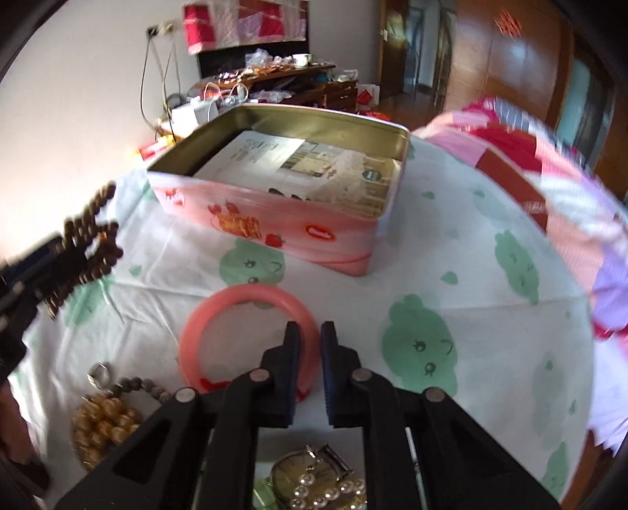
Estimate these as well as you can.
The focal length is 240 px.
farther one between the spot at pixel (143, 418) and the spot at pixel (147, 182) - The spot at pixel (147, 182).
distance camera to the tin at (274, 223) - 14 cm.
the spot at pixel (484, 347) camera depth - 11 cm.
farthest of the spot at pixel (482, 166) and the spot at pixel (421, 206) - The spot at pixel (482, 166).
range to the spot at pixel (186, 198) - 16 cm.
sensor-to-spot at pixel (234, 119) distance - 24 cm.
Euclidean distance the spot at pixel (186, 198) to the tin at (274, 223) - 8 cm.
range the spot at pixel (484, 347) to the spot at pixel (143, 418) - 21 cm.
